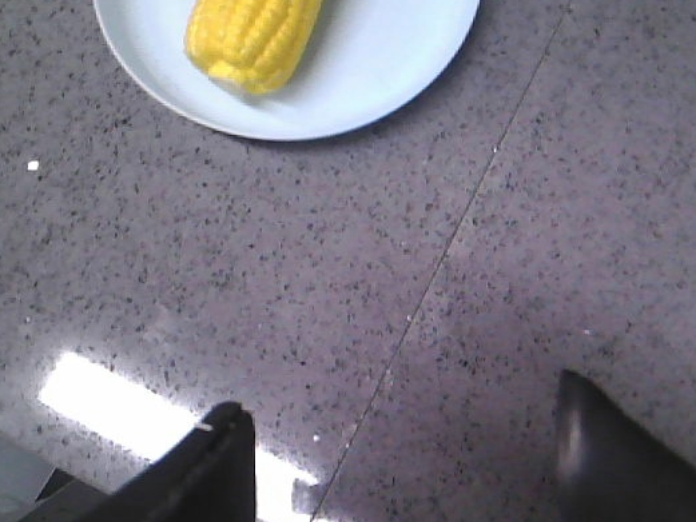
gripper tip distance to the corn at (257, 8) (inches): 9
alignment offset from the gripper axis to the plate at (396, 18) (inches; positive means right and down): (0, -3)
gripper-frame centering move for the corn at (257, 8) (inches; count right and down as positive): (-2, -3)
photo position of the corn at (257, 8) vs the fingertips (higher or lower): higher
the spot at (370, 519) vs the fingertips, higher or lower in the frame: lower
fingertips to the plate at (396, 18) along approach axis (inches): 10
